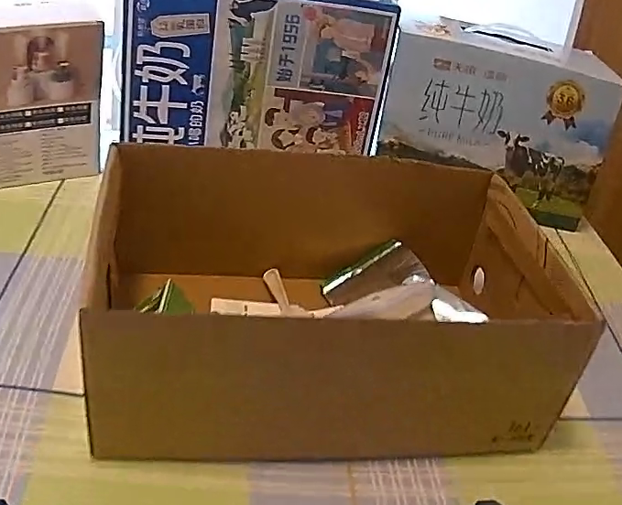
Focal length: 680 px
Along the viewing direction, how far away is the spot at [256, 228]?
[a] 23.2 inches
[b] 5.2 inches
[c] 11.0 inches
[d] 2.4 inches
a
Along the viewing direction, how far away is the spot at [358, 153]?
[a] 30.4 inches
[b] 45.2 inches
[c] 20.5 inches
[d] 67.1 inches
a
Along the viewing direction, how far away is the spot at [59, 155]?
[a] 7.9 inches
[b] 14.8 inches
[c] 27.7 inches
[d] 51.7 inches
c
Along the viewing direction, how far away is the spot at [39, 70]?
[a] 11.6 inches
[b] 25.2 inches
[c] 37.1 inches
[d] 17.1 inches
b
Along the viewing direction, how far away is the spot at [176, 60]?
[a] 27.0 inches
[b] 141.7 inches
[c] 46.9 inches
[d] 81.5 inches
a
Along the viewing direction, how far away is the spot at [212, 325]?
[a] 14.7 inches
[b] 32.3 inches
a
